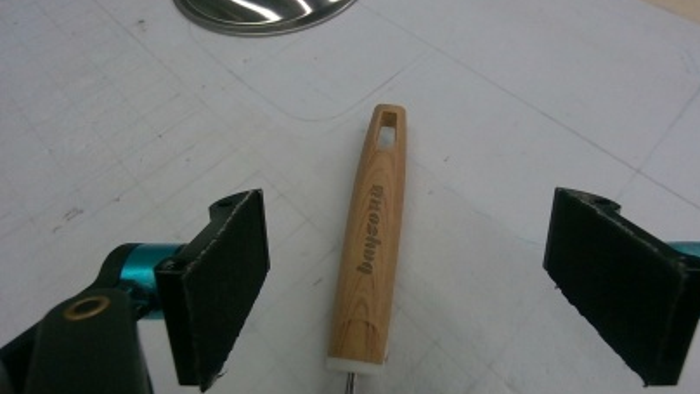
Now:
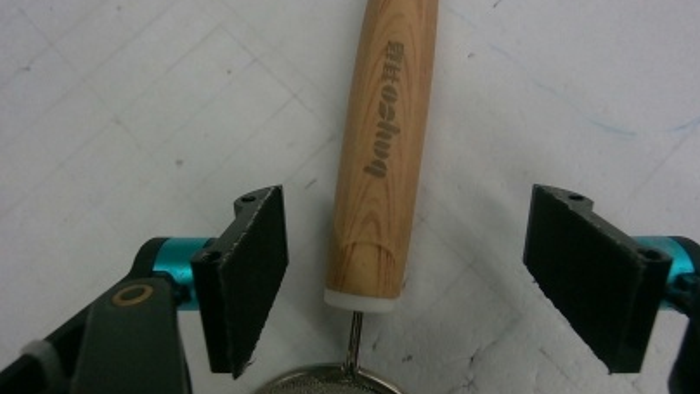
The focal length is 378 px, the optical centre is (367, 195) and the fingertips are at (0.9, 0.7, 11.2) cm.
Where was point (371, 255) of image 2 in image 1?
[361, 329]
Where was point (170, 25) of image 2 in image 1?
[223, 171]
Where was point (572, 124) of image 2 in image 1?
[502, 238]
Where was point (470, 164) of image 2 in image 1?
[432, 266]
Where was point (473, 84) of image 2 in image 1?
[433, 211]
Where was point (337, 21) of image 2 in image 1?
[338, 169]
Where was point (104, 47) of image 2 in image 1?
[175, 185]
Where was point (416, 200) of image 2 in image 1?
[393, 291]
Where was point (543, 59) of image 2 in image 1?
[479, 195]
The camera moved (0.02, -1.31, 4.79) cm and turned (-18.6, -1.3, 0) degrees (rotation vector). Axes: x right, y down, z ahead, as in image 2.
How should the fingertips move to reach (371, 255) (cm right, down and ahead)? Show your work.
In image 1: (361, 329)
Lens distortion: small
Corrected for the turn = (361, 329) rotated by (18.6, 1.3, 0) degrees = (370, 201)
Parallax in y = 201 - 255 = -54 px
Pixels from centre = 201 - 195 = 6 px
Depth = (focal length * move down - pixels from centre * move ahead) / parallax = (378 * (-1.31) - 6 * 4.79) / (-54) = (-495.18 - 28.74) / (-54) = -523.92 / (-54) = 9.7 cm
Right of the camera = (x - centre x) * depth / focal length = (371 - 367) * 9.7 / 378 = 0.1 cm
Down from the camera = (y - centre y) * depth / focal length = (255 - 195) * 9.7 / 378 = 1.5 cm
From the fingertips = (right, down, depth) - fingertips = (0.1, 1.5, 9.7) - (0.9, 0.7, 11.2) = (-0.8, 0.8, -1.5) cm
Between the fingers? yes
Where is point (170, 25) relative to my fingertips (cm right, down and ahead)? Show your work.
In image 1: (223, 171)
Lens distortion: small
Corrected for the turn = (223, 171) rotated by (18.6, 1.3, 0) degrees = (222, 41)
Parallax in x = 222 - 170 = 52 px
Pixels from centre = 222 - 367 = -145 px
Depth = (focal length * move right - pixels from centre * move ahead) / parallax = (378 * 0.02 - (-145) * 4.79) / 52 = (7.56 - (-694.55)) / 52 = 702.11 / 52 = 13.5 cm
Right of the camera = (x - centre x) * depth / focal length = (170 - 367) * 13.5 / 378 = -7.0 cm
Down from the camera = (y - centre y) * depth / focal length = (25 - 195) * 13.5 / 378 = -6.1 cm
From the fingertips = (right, down, depth) - fingertips = (-7.0, -6.1, 13.5) - (0.9, 0.7, 11.2) = (-7.9, -6.8, 2.3) cm
Between the fingers? no
